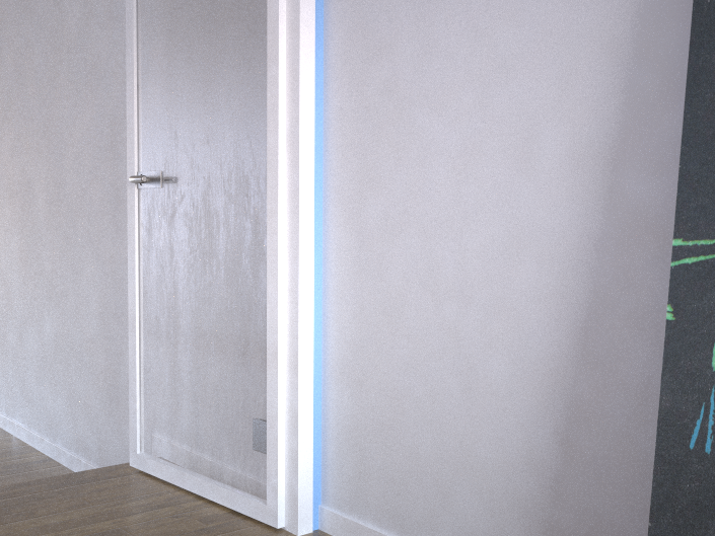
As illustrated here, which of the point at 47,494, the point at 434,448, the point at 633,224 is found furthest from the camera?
the point at 47,494

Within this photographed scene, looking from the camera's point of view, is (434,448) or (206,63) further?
(206,63)

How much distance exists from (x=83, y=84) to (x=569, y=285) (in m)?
2.89

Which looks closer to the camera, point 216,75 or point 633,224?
point 633,224

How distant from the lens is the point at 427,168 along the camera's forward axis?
2.36 m

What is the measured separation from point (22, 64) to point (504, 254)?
352 centimetres

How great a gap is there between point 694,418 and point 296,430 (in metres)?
1.39

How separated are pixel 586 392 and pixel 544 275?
0.28 metres

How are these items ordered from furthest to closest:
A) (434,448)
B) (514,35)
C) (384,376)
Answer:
(384,376), (434,448), (514,35)

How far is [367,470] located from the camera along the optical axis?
2600 mm

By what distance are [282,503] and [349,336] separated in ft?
1.89

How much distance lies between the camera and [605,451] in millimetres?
1939

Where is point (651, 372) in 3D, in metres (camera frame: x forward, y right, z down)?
(1.84, 0.61, 0.22)

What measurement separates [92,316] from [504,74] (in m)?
2.65

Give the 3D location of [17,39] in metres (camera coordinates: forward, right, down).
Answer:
(4.82, -1.80, -1.21)

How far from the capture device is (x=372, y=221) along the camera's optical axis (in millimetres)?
2545

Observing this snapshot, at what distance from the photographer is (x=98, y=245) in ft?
13.4

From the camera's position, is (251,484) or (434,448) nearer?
(434,448)

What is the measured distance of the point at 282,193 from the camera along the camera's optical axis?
2711mm

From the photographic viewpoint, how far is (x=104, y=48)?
3.95 metres

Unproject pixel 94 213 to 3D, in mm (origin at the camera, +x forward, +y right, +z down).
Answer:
(4098, -1183, -247)

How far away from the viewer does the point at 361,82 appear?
2563 mm

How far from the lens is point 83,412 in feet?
14.0
